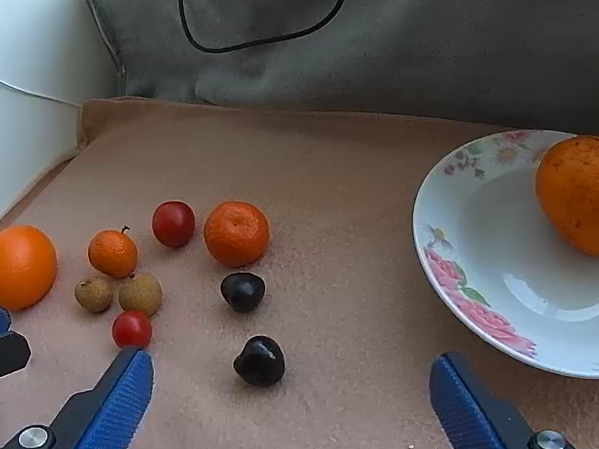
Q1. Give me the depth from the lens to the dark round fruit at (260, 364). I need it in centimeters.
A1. Around 19.2 cm.

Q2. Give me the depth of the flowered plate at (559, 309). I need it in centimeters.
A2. Around 17.6 cm.

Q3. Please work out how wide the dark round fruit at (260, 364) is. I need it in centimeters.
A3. I'd put it at 2.3 cm.

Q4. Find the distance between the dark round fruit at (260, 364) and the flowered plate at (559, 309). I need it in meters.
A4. The distance is about 0.154 m.

